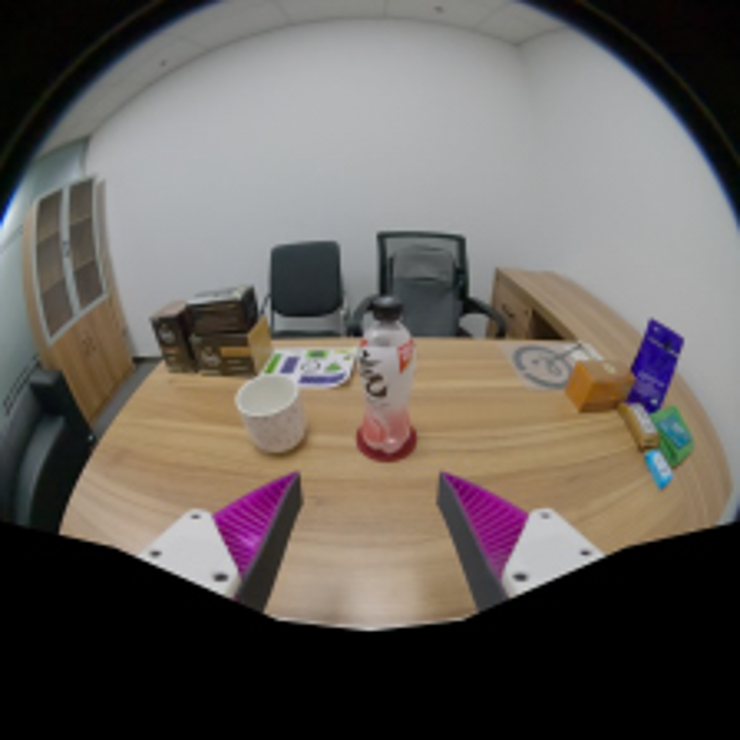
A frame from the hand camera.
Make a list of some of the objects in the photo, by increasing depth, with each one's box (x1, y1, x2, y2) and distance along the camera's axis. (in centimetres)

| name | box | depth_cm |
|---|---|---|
| pink plastic bottle | [357, 297, 416, 462] | 29.9 |
| orange box | [565, 360, 634, 413] | 39.6 |
| red round coaster | [357, 426, 416, 462] | 39.6 |
| white speckled cup | [235, 377, 307, 453] | 42.9 |
| dark brown box | [188, 287, 258, 337] | 47.4 |
| dark brown box | [149, 301, 198, 373] | 49.7 |
| dark brown box | [192, 317, 271, 377] | 52.6 |
| white printed paper | [496, 340, 605, 390] | 56.9 |
| white printed paper | [261, 347, 357, 387] | 57.5 |
| wooden cabinet | [492, 268, 572, 340] | 101.1 |
| black office chair | [347, 231, 505, 337] | 116.2 |
| black office chair | [261, 241, 350, 337] | 140.5 |

